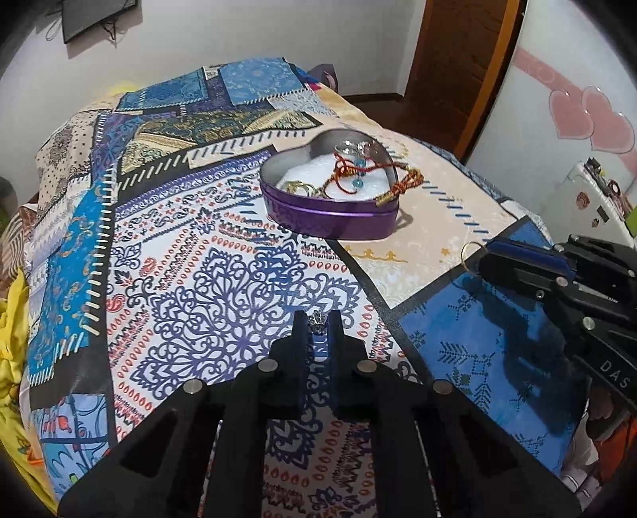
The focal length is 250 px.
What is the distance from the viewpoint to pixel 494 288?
0.424ft

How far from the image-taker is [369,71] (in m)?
1.460

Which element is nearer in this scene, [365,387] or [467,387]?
[365,387]

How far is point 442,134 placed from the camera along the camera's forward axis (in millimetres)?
1519

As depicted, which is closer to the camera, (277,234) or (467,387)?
(467,387)

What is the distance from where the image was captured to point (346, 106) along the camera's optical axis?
51.0cm

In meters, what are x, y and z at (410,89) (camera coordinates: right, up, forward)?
(0.767, 1.410, 1.598)

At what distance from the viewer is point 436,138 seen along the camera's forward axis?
4.901 feet

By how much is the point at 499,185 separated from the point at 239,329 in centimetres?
123.4

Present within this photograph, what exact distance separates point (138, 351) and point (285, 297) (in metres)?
0.100

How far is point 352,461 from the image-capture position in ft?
0.286

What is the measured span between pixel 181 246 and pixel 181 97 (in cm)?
57.5

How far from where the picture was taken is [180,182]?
0.623ft

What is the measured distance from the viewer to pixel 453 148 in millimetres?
1435

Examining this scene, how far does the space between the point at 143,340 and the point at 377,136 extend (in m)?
0.285

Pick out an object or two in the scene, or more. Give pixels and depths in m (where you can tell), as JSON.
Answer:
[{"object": "white cabinet", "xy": [589, 191]}, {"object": "patchwork bedspread", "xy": [190, 303], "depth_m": 0.136}, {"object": "red cord bracelet", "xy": [350, 167]}, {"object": "wooden door", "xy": [458, 51]}, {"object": "purple heart-shaped tin", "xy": [330, 218], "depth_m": 0.151}, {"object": "small silver ring", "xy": [317, 318]}]

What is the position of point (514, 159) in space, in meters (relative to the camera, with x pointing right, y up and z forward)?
(0.855, 0.425, 0.754)

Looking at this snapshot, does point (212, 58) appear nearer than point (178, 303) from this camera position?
No
